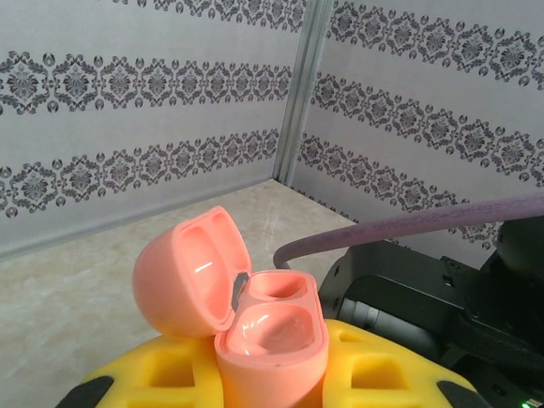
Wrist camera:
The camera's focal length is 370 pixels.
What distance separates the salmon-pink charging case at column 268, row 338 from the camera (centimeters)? 7.4 cm.
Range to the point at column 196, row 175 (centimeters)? 69.1 cm.
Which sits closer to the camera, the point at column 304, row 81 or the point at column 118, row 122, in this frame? The point at column 118, row 122.
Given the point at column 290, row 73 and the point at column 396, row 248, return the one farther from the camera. The point at column 290, row 73.
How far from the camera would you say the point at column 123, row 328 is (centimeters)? 39.5 cm.
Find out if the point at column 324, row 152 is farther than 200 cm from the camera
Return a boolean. False
